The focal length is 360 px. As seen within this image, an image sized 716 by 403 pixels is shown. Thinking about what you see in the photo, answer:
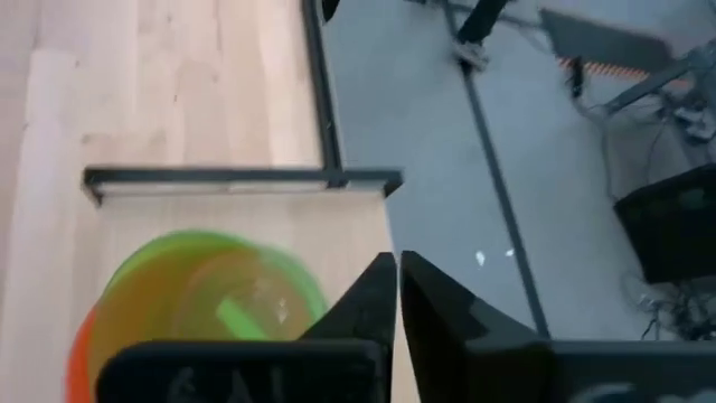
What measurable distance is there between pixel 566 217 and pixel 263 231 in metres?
1.914

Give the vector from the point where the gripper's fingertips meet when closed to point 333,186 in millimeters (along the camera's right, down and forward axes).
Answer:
(-30, -32, 175)

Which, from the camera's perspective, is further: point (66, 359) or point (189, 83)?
point (189, 83)

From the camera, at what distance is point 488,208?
1.649m

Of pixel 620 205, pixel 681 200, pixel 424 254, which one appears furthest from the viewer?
pixel 620 205

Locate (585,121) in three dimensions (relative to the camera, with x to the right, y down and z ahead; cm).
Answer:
(135.8, -49.4, 215.2)

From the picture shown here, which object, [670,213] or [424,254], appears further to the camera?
[670,213]

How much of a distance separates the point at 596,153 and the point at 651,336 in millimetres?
996

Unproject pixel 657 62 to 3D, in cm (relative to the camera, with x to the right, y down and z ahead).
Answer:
(229.3, -109.0, 275.4)

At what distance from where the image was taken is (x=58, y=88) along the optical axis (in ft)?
1.222

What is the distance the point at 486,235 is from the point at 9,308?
1.545m

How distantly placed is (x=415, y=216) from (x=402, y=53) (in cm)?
86.1

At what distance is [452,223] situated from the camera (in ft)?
5.075

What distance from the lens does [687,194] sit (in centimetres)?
166.2

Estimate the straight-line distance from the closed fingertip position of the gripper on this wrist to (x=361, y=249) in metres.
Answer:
0.170

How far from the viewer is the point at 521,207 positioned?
172.2 cm

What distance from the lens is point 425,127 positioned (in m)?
1.683

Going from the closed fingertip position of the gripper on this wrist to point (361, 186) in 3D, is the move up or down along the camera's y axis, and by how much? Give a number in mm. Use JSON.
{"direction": "up", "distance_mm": 32}

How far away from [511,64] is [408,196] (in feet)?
3.871

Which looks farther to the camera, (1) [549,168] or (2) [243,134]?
(1) [549,168]

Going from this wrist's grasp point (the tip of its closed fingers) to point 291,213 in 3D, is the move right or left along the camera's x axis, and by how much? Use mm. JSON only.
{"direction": "left", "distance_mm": 61}

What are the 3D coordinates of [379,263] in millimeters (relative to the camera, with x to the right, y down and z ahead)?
(5, 16, 96)

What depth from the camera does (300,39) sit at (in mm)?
509

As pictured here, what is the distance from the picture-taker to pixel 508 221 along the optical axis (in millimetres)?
1665

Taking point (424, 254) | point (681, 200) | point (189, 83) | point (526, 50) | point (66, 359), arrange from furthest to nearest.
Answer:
1. point (526, 50)
2. point (681, 200)
3. point (424, 254)
4. point (189, 83)
5. point (66, 359)

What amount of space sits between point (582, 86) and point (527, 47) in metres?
0.437

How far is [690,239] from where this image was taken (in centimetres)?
166.1
